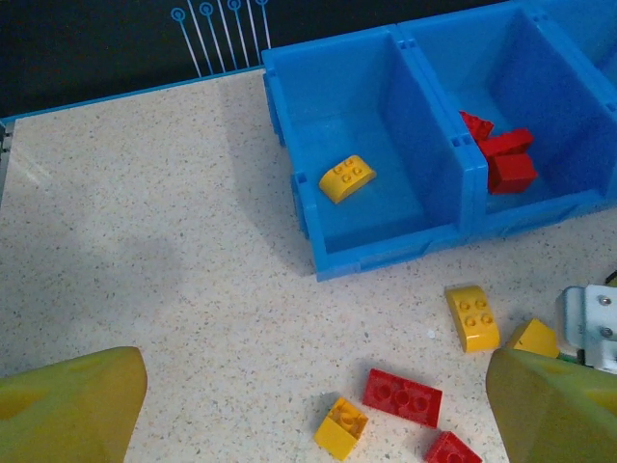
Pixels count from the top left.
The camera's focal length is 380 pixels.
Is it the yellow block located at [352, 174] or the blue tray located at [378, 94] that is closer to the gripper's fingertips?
the yellow block

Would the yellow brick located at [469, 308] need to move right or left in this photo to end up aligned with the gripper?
left

